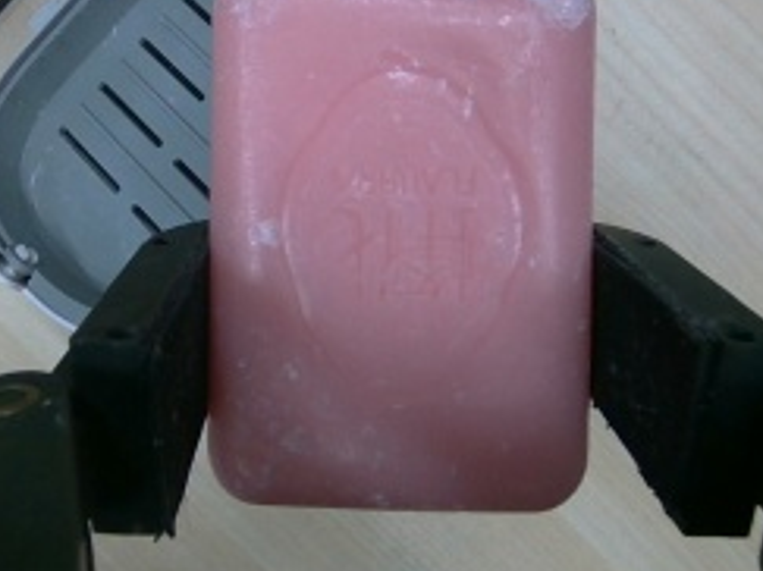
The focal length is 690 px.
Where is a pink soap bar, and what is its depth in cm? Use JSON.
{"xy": [400, 205], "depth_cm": 8.6}
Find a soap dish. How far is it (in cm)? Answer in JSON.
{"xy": [64, 133], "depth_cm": 18.6}
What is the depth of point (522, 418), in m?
0.087
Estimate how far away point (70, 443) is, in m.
0.062
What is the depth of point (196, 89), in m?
0.180
